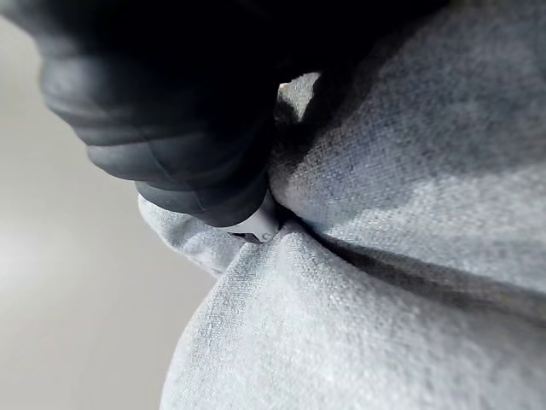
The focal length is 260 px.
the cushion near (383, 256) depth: 7.3cm
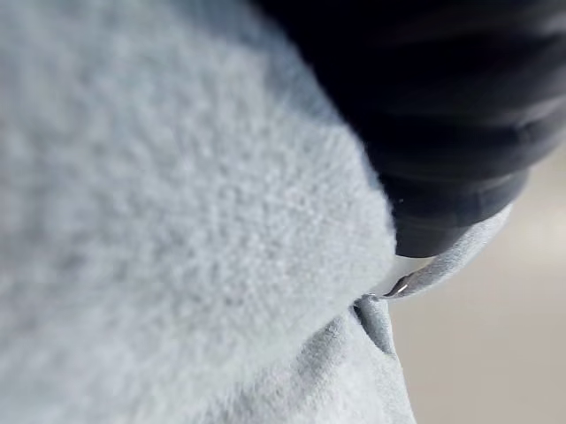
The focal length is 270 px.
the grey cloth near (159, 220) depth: 4.7cm
